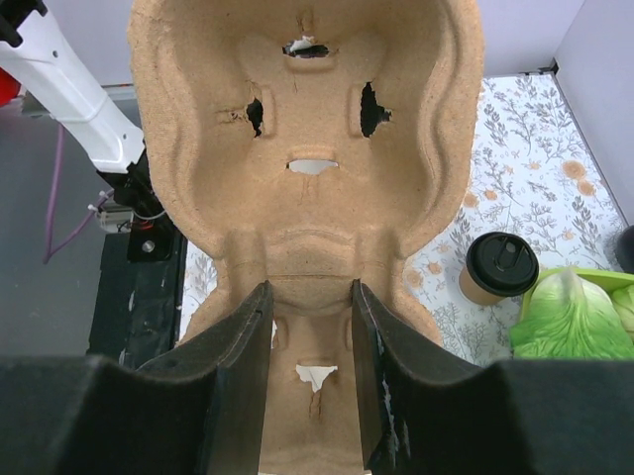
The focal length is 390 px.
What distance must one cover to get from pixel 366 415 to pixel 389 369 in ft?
0.135

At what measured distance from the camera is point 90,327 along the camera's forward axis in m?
0.567

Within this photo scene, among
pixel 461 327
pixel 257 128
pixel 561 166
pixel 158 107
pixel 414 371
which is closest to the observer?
pixel 414 371

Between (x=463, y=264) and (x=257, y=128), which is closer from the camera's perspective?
(x=257, y=128)

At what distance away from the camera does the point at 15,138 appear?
29.11 inches

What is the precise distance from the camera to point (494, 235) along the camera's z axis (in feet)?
1.652

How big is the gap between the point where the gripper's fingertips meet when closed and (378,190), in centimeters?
4.6

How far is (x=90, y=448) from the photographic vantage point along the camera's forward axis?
36 mm

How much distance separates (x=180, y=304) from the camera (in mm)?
581

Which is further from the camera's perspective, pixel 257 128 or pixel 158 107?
pixel 257 128

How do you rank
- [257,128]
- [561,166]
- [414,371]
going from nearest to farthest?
[414,371] < [257,128] < [561,166]

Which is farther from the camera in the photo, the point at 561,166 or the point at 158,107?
the point at 561,166

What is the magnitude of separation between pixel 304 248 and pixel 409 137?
0.052 metres

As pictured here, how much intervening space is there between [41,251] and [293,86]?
0.652m

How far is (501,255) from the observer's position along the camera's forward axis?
1.612ft

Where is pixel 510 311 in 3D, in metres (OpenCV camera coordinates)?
(0.280, 0.101, 0.561)

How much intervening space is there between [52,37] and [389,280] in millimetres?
439

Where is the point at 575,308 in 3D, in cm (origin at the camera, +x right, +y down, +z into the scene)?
(27.6, 7.1, 41.2)

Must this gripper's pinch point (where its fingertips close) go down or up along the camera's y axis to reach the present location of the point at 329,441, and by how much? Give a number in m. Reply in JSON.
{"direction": "down", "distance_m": 0.072}

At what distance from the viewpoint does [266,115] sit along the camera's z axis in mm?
156

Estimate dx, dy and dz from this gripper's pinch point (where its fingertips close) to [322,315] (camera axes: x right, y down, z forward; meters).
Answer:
(0.003, 0.010, 0.004)

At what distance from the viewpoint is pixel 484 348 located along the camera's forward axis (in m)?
0.538

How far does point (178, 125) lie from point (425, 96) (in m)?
0.078

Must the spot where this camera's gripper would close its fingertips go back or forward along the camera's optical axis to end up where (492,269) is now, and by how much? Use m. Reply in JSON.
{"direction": "forward", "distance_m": 0.332}

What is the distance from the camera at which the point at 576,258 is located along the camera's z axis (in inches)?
23.45

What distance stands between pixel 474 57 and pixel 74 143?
808 millimetres

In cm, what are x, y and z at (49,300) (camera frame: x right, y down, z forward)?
(-41.0, 9.0, 58.8)
